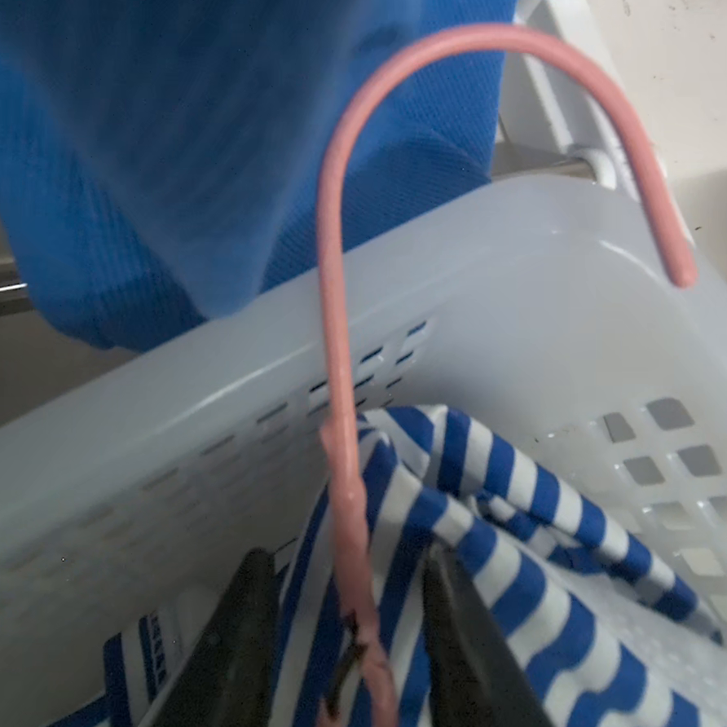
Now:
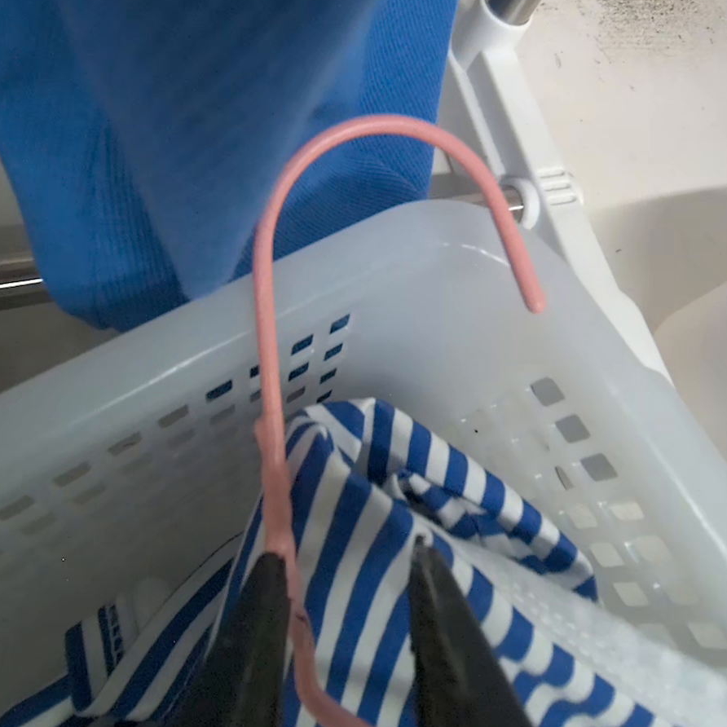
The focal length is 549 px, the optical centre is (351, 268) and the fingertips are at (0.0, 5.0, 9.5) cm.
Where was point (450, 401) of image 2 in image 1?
[539, 415]
